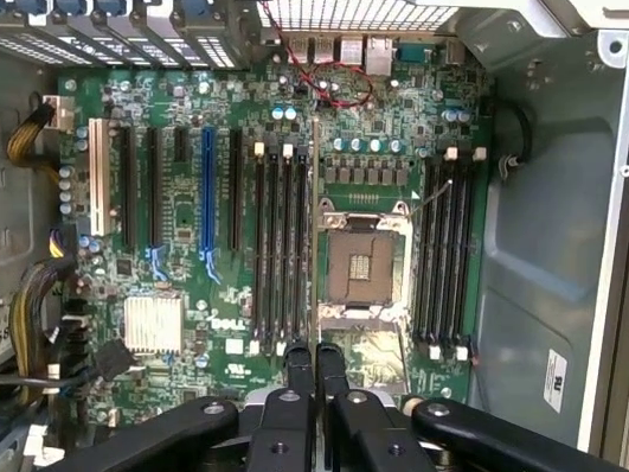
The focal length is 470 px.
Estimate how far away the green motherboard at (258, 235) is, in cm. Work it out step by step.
Real span ≈ 30.6 cm
Opposite edges: (79, 248), (482, 219)
Apparent span = √((482 − 79)² + (248 − 219)²) = 404 px
Depth = focal length × real span / apparent span = 470 × 30.6 / 404 = 35.6 cm
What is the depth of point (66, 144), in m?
0.35
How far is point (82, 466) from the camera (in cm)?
8.0
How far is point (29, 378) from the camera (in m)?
0.29
